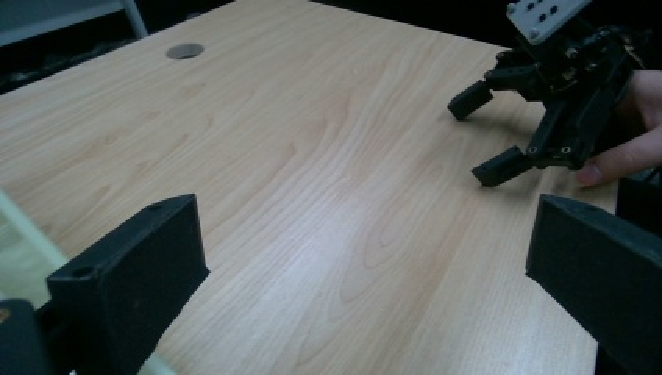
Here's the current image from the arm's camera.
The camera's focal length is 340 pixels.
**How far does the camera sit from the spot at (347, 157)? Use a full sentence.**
The range from the camera to the spot at (347, 157) is 31.2 cm.

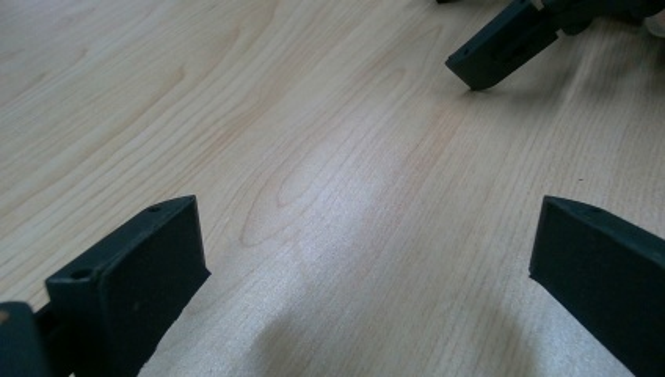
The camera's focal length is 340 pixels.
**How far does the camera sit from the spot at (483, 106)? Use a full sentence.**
The range from the camera to the spot at (483, 106) is 16.0 cm.

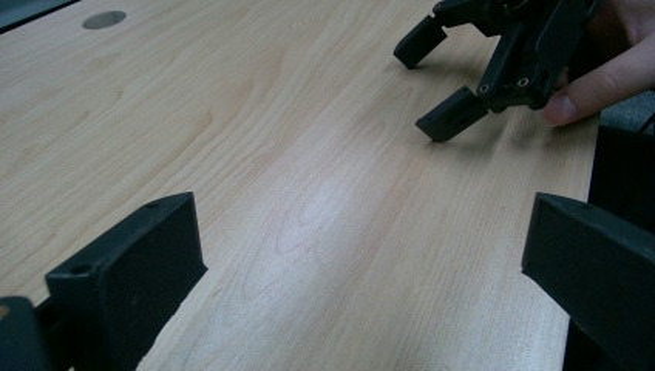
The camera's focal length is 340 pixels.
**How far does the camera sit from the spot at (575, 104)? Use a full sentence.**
The range from the camera to the spot at (575, 104) is 20.0 cm.

